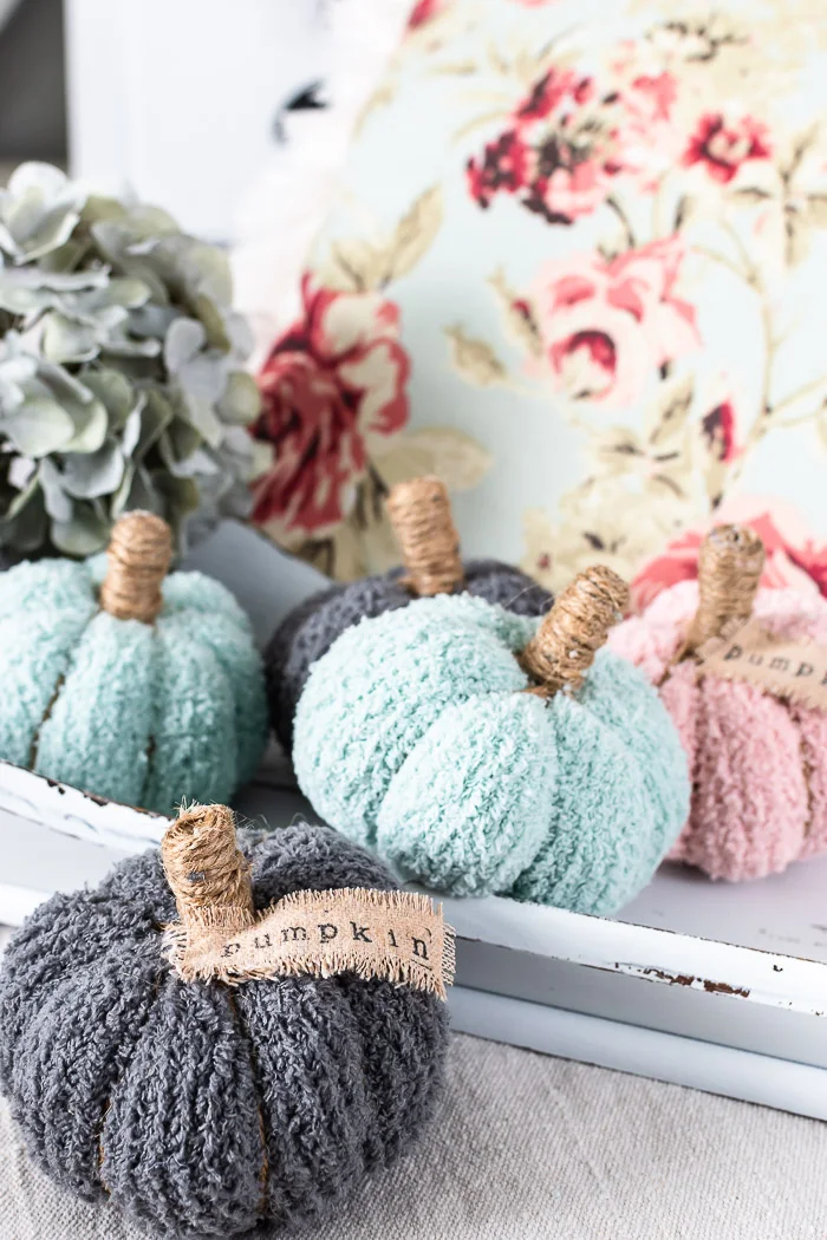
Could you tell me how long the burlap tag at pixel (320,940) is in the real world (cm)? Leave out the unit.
6.9
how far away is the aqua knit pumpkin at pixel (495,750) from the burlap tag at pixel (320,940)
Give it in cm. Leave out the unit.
8.1
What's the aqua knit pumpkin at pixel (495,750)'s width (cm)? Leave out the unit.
11.2
